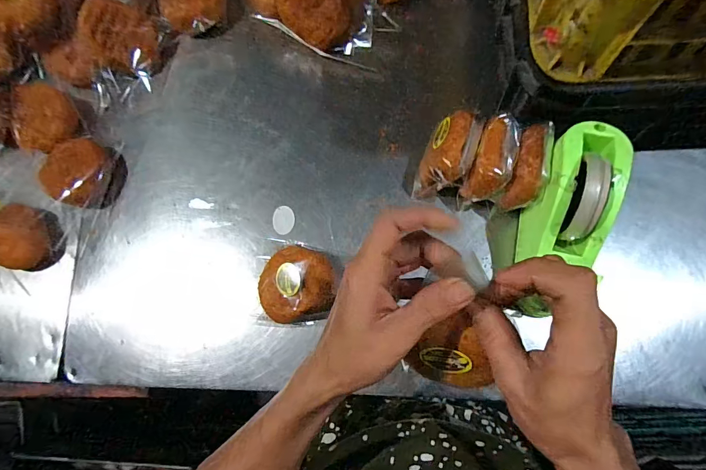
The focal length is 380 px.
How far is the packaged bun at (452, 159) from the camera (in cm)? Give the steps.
Endpoints: (467, 110), (430, 197)
Real size ≈ 11.7 cm
Apparent size = sqrt((467 - 430)^2 + (197 - 110)^2) = 95 px
Depth = focal length * real size / apparent size = 380 * 11.7 / 95 = 46.8 cm
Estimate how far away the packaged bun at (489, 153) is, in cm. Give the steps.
Endpoints: (507, 114), (472, 202)
Real size ≈ 11.5 cm
Apparent size = sqrt((507 - 472)^2 + (202 - 114)^2) = 95 px
Depth = focal length * real size / apparent size = 380 * 11.5 / 95 = 46.0 cm
